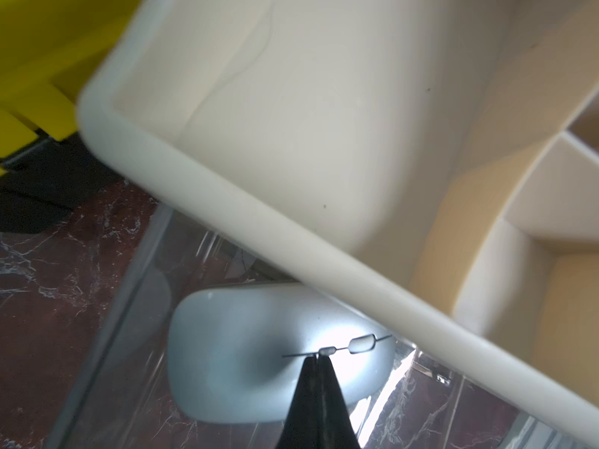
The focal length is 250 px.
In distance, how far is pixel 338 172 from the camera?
7.4 cm

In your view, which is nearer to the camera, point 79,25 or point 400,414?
point 79,25

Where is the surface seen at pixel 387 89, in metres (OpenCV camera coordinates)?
(0.028, -0.040, 0.078)

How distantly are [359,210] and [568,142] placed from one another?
5.0 centimetres

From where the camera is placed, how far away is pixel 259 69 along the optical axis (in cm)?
7.2

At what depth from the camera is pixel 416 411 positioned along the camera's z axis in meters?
0.31

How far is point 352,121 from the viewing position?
76 mm

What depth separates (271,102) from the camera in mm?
72

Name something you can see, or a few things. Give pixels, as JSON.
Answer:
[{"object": "silver-grey mouse", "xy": [229, 350]}]

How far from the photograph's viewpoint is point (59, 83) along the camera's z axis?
14.9 cm

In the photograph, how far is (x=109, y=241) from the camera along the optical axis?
0.28 metres

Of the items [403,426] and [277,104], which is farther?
[403,426]

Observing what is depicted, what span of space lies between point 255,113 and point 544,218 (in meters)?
0.09

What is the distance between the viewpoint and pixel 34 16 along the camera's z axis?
0.426 feet

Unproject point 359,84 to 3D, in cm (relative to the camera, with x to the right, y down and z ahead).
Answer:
(1.9, -4.1, 7.7)

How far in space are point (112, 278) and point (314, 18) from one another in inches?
11.95

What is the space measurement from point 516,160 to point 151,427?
35.6 centimetres
